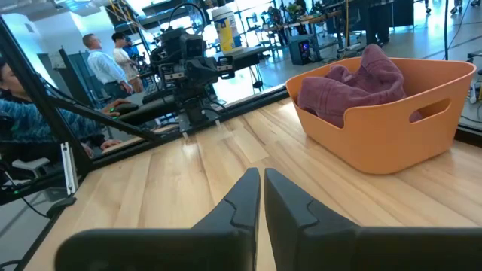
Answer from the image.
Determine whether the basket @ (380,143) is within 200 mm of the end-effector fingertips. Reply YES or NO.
NO
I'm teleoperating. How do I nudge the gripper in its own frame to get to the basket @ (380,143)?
right by 185 mm, down by 71 mm and forward by 218 mm
